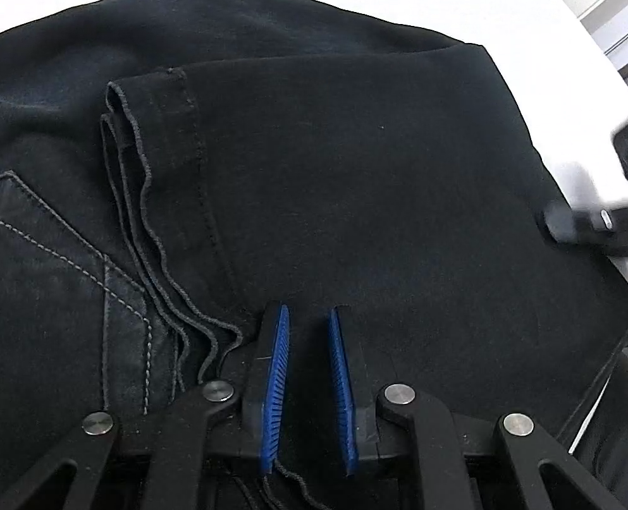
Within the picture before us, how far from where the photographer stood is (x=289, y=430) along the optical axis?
11.2 centimetres

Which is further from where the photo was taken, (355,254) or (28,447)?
(355,254)

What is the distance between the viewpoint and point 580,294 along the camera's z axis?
18.3cm

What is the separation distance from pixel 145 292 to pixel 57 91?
0.275ft

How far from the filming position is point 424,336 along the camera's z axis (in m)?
0.147

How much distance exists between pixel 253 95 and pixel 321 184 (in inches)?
1.65

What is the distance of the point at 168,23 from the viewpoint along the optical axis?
136 millimetres

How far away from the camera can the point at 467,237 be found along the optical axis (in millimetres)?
168

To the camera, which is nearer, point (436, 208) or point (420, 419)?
point (420, 419)

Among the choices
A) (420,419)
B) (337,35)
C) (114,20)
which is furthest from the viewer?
(337,35)

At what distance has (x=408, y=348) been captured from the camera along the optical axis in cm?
14.3

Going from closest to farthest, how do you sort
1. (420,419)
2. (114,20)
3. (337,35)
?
(420,419) → (114,20) → (337,35)

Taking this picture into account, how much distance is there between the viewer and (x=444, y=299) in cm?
15.5

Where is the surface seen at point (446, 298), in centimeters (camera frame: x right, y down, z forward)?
(5.5, 1.9, 15.6)

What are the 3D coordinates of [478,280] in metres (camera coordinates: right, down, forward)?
(0.073, 0.012, 0.164)

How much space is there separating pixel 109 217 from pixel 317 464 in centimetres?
10.0

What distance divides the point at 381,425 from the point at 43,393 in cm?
9.0

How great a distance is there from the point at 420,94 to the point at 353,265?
0.315 feet

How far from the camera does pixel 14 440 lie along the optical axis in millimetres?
77

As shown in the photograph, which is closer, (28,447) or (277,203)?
(28,447)

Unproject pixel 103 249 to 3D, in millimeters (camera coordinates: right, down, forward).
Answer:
(-65, -1, 108)

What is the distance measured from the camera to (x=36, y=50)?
116mm

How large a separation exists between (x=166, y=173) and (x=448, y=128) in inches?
5.32
